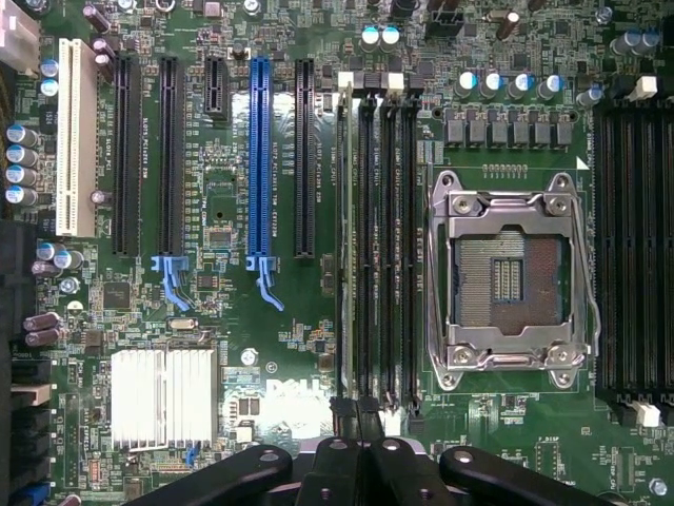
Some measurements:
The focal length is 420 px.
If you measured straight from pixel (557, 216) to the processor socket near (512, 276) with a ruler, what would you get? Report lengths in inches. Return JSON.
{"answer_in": 1.4}

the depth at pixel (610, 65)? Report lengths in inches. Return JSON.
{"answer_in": 8.0}

